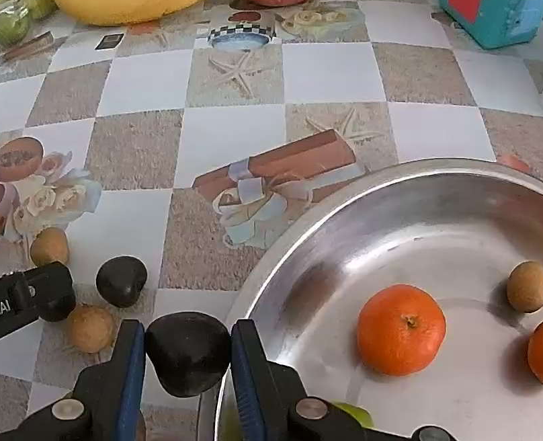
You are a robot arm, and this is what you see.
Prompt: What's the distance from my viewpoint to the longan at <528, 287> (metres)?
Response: 0.175

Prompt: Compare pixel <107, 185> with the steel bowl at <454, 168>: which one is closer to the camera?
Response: steel bowl at <454, 168>

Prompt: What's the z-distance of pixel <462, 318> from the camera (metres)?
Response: 0.190

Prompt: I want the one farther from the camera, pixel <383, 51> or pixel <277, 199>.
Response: pixel <383, 51>

